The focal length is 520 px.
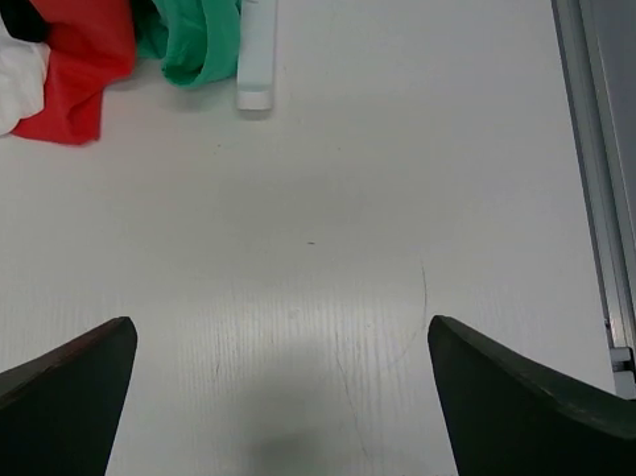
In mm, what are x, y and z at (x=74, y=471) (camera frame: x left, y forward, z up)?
(52, 103, -50)

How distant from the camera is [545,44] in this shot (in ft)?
1.521

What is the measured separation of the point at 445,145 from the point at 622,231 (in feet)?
0.541

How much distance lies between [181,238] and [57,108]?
146 mm

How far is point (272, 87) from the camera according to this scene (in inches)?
16.68

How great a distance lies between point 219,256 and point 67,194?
0.448 feet

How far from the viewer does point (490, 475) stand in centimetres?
10.8

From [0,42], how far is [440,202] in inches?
14.85

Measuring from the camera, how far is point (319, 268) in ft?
1.339

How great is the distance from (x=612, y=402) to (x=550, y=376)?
13 mm

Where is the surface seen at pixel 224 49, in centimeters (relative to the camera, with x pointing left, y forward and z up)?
(6.9, 38.6, 13.9)

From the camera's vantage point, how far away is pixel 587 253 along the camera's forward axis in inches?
16.68

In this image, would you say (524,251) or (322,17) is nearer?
(524,251)

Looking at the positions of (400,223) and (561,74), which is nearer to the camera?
(400,223)

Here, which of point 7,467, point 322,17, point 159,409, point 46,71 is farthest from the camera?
point 322,17

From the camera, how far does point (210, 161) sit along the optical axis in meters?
0.424

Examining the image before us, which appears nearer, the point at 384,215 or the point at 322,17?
the point at 384,215

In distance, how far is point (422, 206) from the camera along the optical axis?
0.424 metres

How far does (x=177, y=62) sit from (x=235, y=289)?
17.5 centimetres

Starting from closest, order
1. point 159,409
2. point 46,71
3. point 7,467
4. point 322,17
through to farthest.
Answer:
1. point 7,467
2. point 159,409
3. point 46,71
4. point 322,17

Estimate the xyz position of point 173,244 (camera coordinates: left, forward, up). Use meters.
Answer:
(0.116, 0.406, -0.005)

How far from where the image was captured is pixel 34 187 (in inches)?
16.18

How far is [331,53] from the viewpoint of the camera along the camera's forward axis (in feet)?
1.479
